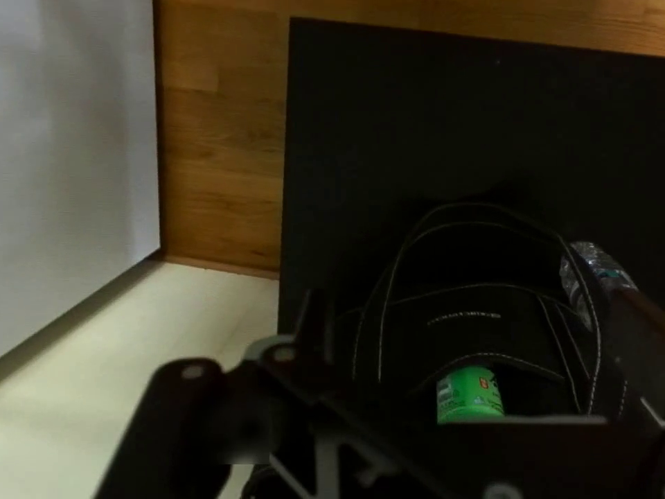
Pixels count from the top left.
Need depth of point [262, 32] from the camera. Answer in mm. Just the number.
1064
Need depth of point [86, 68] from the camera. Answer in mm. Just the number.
889
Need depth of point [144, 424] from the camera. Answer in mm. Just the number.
95
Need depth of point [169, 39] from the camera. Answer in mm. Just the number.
1110
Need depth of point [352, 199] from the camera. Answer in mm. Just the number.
681
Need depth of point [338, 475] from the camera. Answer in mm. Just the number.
100
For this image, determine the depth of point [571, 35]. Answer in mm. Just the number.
947
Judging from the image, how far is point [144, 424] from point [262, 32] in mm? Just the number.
1087
